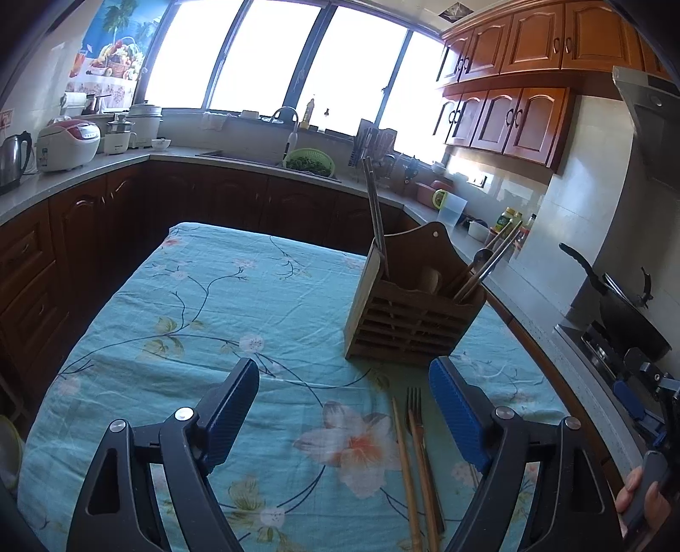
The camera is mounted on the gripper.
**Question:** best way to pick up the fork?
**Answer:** Close the jaws gently around its handle and lift it clear without dragging the cloth.

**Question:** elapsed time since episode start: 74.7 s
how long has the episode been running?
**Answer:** It's been running for 74.7 s.

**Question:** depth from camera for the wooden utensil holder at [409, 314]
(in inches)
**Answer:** 11.6 inches.

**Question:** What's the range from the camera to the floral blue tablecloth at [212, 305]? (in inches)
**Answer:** 12.7 inches.

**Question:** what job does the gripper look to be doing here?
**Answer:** It looks like it's sorting utensils on the table, likely putting them into the holder.

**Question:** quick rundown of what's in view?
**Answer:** A cloth-covered table with a utensil holder, a fork and chopsticks, plus kitchen cabinets, a rice cooker, a kettle, a sink and a wok on the stove.

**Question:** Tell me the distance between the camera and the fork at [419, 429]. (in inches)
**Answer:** 10.0 inches.

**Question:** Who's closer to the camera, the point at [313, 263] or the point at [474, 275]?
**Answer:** The point at [474, 275].

